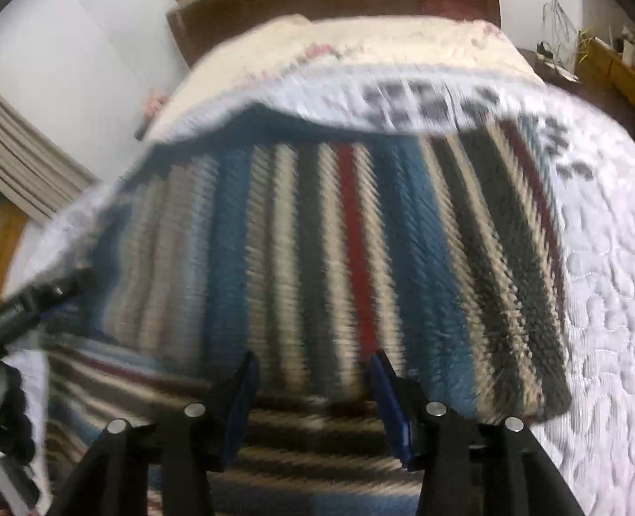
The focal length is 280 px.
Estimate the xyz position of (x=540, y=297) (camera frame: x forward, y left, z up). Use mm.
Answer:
(97, -104, -15)

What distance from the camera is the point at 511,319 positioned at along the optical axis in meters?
0.100

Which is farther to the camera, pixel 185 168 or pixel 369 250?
pixel 185 168

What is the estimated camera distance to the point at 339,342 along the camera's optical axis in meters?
0.139

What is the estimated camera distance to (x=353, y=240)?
0.156 m

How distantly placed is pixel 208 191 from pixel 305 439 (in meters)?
0.168

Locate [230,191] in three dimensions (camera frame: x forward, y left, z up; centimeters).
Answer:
(17.3, 5.7, 4.4)

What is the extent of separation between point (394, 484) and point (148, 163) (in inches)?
13.73

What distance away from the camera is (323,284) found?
0.495 ft

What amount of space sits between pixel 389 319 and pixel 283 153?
0.130 m

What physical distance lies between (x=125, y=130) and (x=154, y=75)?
1.513ft

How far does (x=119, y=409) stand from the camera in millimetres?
140

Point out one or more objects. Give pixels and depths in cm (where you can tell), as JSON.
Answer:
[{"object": "white quilted bedspread", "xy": [618, 294]}, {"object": "folded sleeve", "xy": [358, 272], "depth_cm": 15.0}]

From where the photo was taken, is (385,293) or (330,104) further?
(330,104)

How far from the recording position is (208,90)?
36.71 inches

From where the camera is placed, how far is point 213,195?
174mm

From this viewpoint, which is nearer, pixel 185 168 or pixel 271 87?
pixel 185 168

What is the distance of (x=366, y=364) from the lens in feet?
0.433
